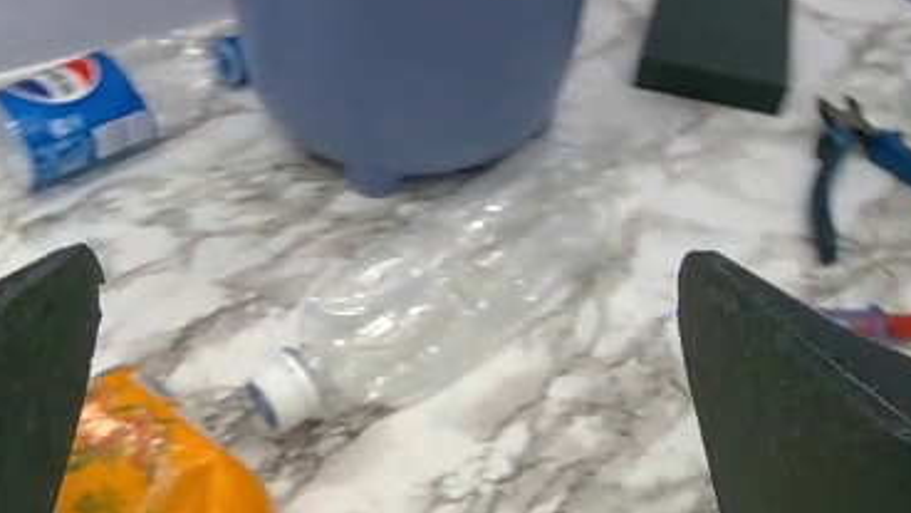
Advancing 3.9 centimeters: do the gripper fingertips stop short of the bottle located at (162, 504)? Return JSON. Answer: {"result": true}
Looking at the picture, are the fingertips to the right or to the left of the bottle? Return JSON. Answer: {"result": "right"}
